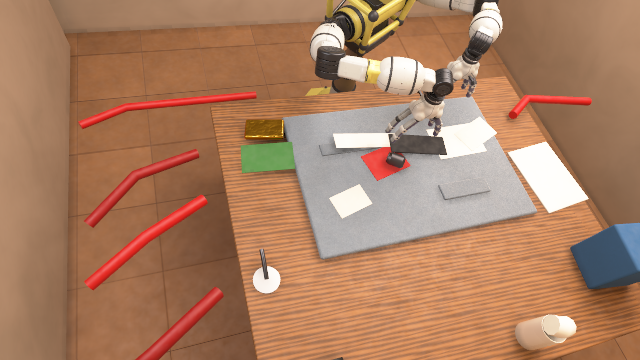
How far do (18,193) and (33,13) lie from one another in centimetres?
123.7

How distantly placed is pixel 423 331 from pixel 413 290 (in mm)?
175

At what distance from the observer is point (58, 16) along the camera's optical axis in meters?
2.988

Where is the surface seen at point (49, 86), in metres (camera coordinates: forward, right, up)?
(2.464, -1.659, 0.573)

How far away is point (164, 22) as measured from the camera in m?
3.269

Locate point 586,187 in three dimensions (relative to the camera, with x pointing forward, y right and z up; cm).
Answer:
(320.4, 212.6, -6.0)

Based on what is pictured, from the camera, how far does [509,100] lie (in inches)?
99.49

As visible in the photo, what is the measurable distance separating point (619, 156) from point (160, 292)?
324.9 centimetres

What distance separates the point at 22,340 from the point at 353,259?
1422mm

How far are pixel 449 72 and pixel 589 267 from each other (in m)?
1.191

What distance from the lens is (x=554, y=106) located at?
3372 millimetres

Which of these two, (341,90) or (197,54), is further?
(197,54)

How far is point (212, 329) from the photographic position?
224.6cm

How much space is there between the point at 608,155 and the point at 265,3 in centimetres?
293.6

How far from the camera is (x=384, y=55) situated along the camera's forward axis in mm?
3610

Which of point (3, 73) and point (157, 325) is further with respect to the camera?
point (157, 325)

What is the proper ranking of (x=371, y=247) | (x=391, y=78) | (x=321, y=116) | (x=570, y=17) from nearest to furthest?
1. (x=391, y=78)
2. (x=371, y=247)
3. (x=321, y=116)
4. (x=570, y=17)

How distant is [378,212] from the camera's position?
76.19 inches

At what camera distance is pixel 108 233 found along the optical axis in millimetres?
2413

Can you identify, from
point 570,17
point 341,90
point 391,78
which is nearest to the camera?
point 391,78

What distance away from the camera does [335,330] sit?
1.656m

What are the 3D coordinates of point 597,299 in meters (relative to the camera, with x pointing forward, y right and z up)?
(1.932, 1.334, -0.575)

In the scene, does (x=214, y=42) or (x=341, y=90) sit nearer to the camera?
(x=341, y=90)
